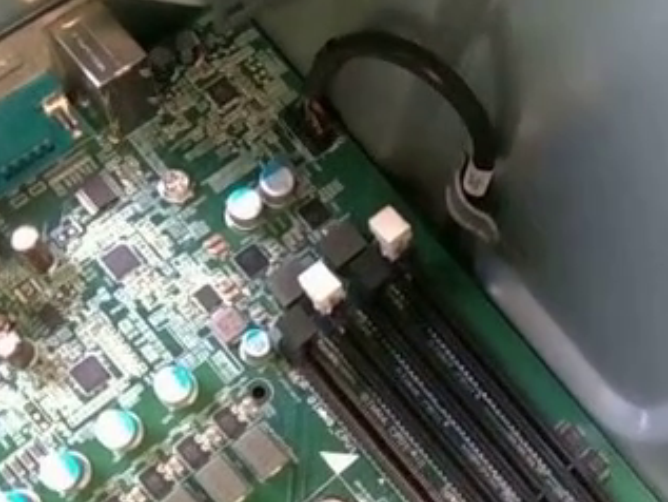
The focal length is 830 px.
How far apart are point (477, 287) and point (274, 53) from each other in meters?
0.076

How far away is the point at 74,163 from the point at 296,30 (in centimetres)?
5.9

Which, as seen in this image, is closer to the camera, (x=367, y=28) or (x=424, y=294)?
(x=367, y=28)

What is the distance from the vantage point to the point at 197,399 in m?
0.186

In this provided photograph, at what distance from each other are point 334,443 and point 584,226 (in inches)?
2.92

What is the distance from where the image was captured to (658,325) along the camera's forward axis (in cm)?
15.6

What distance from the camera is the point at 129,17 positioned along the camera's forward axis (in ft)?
0.639

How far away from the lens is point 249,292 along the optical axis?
19.5 cm

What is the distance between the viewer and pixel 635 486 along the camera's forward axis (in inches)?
7.43

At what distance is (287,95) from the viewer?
21.1cm

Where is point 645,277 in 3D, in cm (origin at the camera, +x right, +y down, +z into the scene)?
(5.8, 0.5, 15.0)

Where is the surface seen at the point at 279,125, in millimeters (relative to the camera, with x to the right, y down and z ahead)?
(-13, -30, 209)

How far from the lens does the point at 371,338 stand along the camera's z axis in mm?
192

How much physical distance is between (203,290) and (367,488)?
0.193 feet

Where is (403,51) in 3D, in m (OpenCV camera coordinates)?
(0.013, -0.036, 0.155)

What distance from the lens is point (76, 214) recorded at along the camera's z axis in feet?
0.645

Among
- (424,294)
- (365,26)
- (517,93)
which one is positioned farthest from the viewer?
(424,294)

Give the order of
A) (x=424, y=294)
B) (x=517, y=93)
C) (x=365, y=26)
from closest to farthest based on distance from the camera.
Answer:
(x=517, y=93) < (x=365, y=26) < (x=424, y=294)

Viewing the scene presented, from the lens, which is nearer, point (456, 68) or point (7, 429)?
point (456, 68)

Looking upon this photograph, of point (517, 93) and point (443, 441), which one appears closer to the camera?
point (517, 93)

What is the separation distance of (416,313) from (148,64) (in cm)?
8.0

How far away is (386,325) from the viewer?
0.627 feet

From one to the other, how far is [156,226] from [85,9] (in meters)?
0.047
